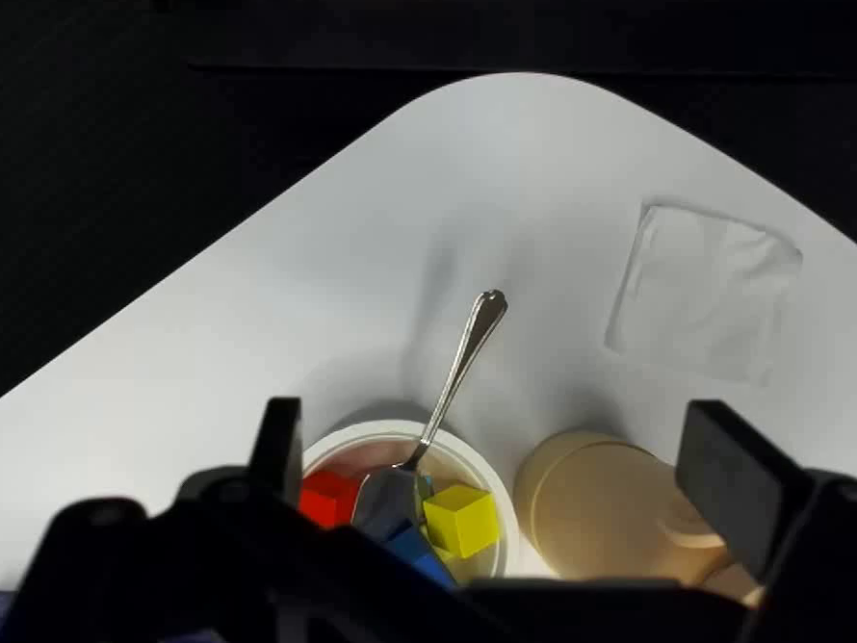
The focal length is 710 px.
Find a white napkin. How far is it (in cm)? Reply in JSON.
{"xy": [711, 274], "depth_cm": 46.8}
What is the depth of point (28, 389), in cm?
47.2
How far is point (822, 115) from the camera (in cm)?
107.2
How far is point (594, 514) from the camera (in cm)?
36.3
